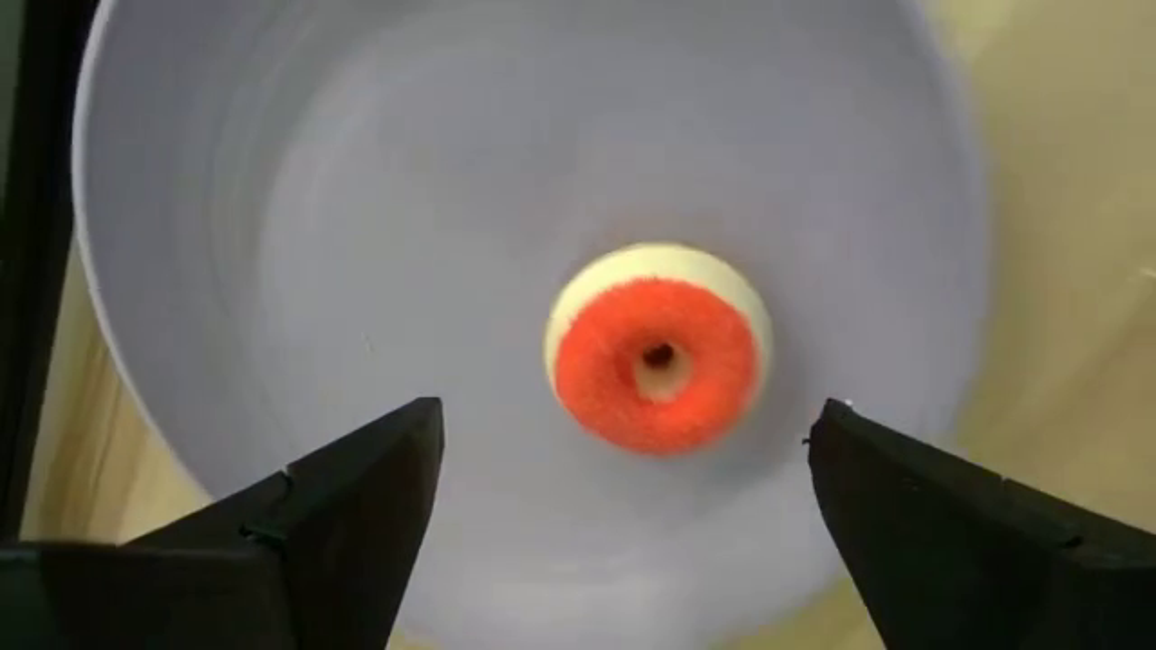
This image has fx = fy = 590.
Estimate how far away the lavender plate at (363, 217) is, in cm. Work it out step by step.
Actual size ≈ 19.9 cm
Opposite edges: (102, 325), (981, 325)
Size in pixels = 981 - 102 = 879 px
Depth = focal length · actual size / size in pixels = 590 · 19.9 / 879 = 13.4 cm
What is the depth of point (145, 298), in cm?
14.2
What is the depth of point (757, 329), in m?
0.120
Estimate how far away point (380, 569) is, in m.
0.080
